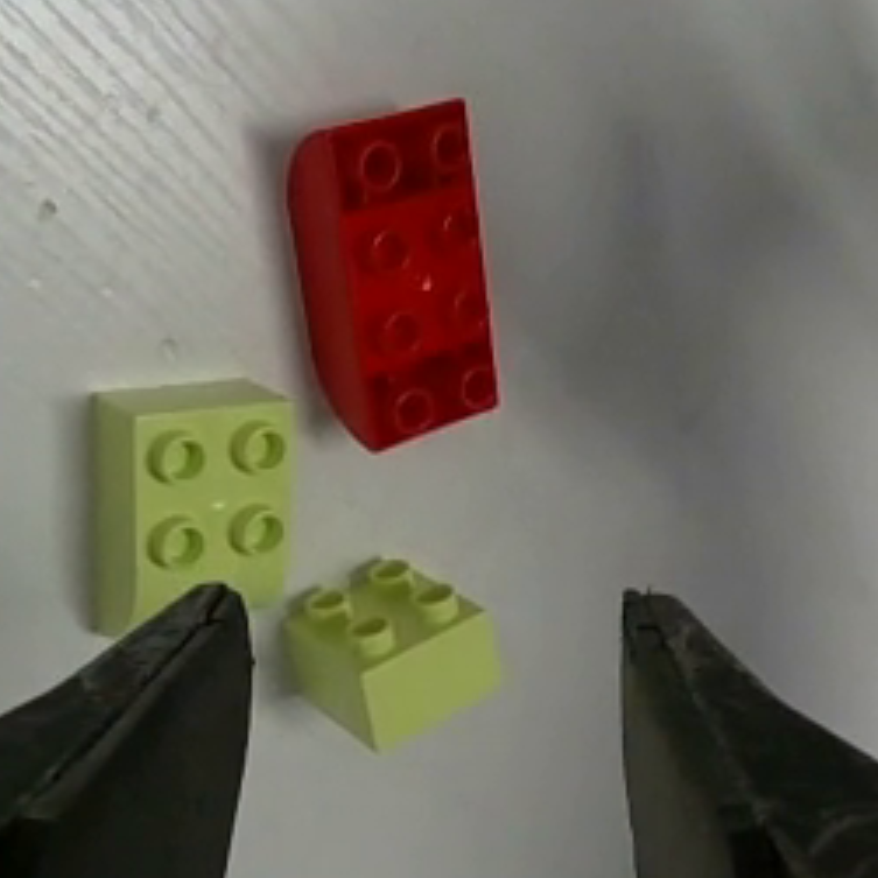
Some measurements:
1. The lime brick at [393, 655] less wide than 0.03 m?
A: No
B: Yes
A
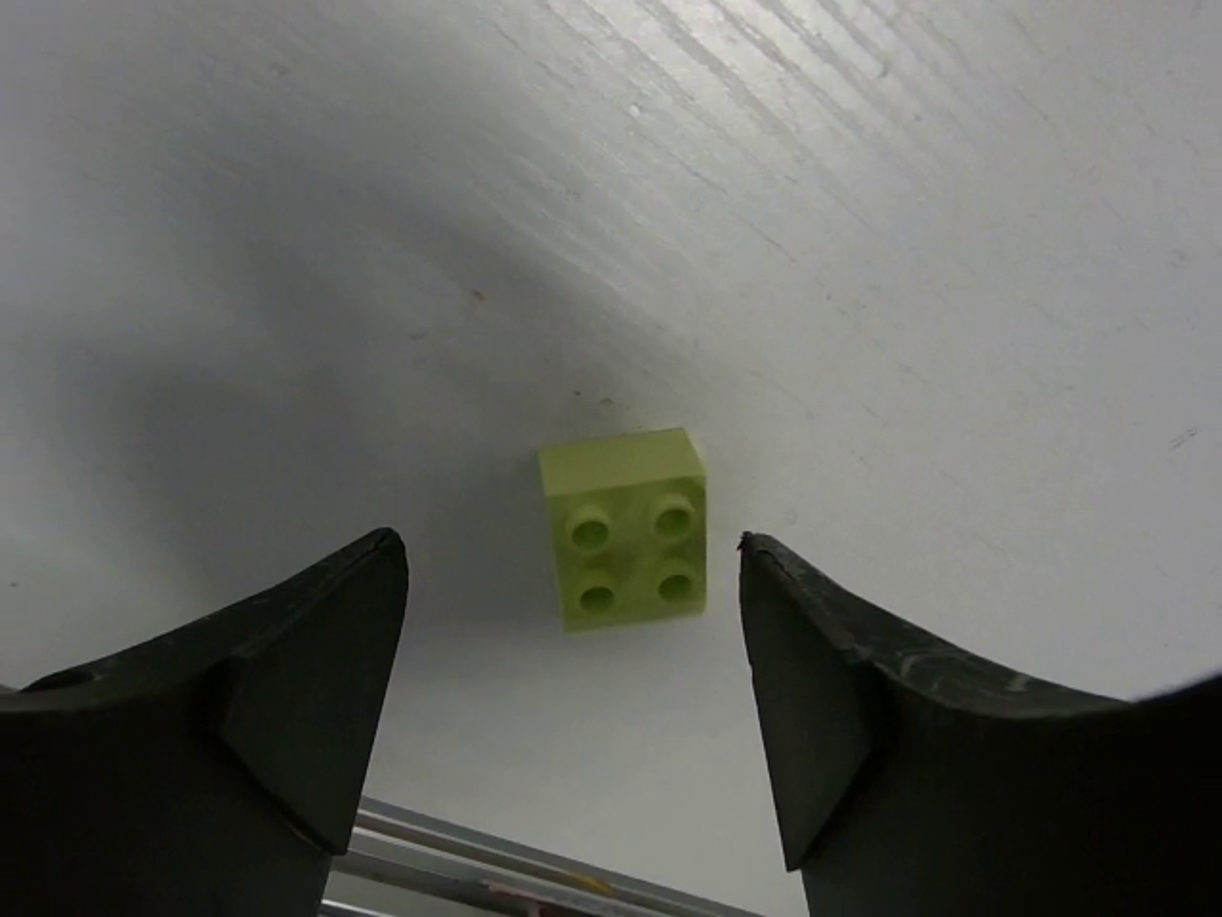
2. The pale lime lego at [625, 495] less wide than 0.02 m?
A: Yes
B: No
B
